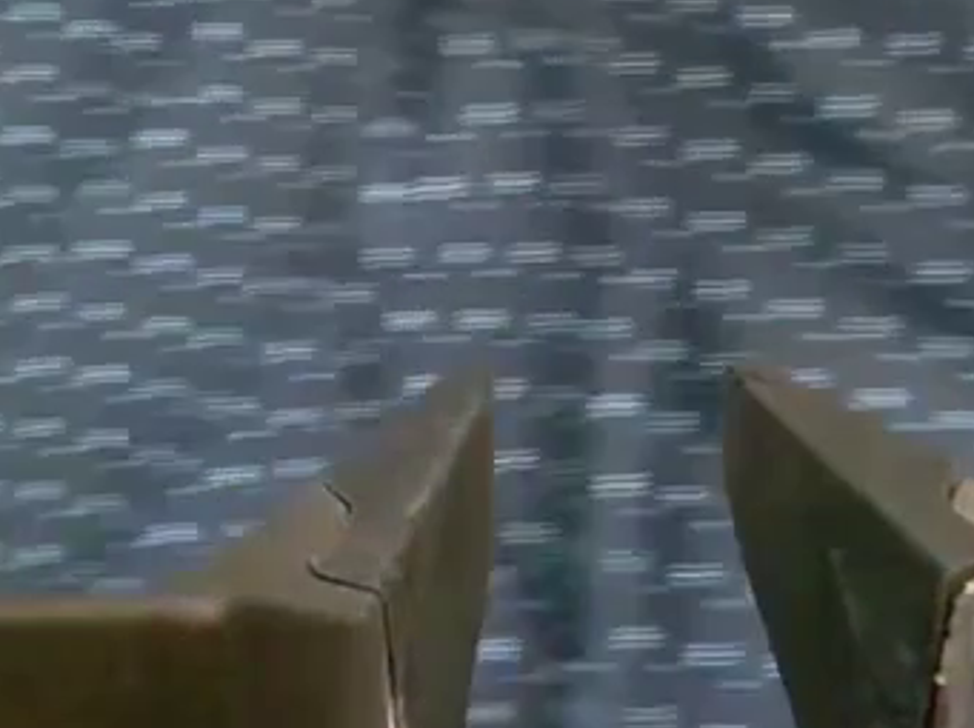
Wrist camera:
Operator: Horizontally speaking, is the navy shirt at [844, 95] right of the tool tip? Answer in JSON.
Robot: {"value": true}
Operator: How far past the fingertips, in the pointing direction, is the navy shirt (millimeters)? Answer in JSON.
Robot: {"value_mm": 107}
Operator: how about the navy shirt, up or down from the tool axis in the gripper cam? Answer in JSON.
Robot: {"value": "up"}
